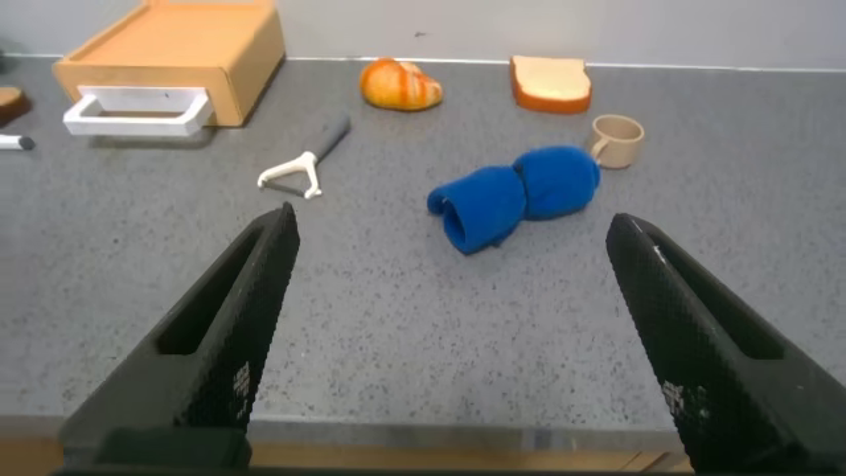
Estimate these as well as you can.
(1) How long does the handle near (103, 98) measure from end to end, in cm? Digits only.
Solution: 15.4
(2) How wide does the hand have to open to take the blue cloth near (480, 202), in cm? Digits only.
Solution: 7.5
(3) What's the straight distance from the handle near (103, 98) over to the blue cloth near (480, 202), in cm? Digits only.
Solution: 45.9
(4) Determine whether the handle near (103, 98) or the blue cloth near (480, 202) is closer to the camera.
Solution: blue cloth
